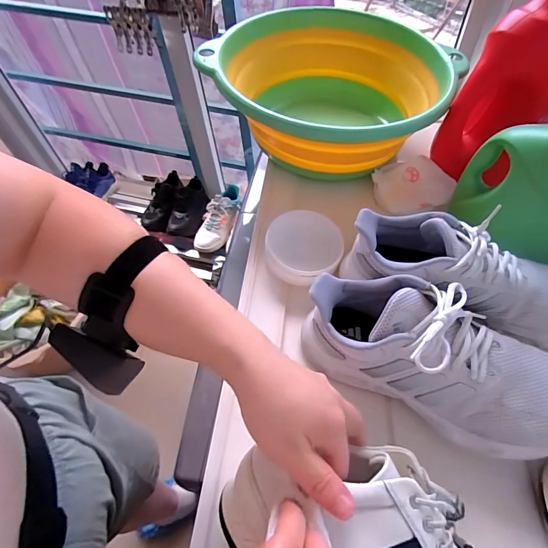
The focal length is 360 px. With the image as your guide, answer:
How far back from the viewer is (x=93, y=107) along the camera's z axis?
2230mm

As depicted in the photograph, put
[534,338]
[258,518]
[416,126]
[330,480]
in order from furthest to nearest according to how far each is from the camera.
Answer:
[416,126]
[534,338]
[258,518]
[330,480]

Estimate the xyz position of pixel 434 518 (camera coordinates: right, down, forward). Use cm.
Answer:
(11.3, 16.6, 25.7)

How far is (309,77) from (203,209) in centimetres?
82.3

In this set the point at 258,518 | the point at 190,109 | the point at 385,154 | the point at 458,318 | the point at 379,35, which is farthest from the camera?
the point at 190,109

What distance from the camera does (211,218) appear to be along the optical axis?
1409mm

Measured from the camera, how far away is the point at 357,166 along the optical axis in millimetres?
512

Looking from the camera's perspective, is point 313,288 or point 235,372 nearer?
point 235,372

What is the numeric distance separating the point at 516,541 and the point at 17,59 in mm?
2798

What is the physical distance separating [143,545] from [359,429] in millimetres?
1115

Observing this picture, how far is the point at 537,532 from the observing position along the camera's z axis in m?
0.32

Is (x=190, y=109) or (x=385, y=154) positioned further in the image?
(x=190, y=109)

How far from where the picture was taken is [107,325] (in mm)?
288

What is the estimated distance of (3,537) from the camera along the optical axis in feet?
0.98

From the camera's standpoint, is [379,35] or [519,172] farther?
[379,35]

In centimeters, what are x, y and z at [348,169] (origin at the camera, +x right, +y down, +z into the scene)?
(11.6, -16.3, 52.0)

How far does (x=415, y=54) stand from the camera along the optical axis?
0.58 metres

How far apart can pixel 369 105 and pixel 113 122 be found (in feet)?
7.06

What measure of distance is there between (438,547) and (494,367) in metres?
0.15

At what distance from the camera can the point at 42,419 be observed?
40.8cm

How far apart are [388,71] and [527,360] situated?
54.8 centimetres

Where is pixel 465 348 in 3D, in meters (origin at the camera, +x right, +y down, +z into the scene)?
(0.174, 0.064, 0.314)

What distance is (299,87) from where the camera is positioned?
0.67 m
